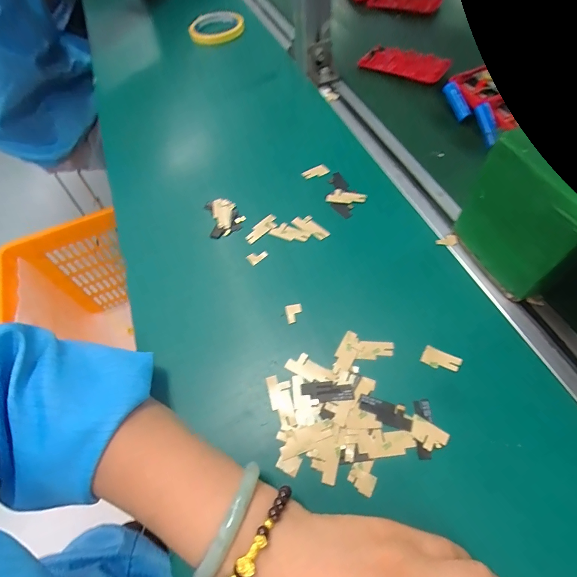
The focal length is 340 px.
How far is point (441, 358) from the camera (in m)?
0.27
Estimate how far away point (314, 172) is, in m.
0.39
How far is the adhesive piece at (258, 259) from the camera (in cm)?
33.6
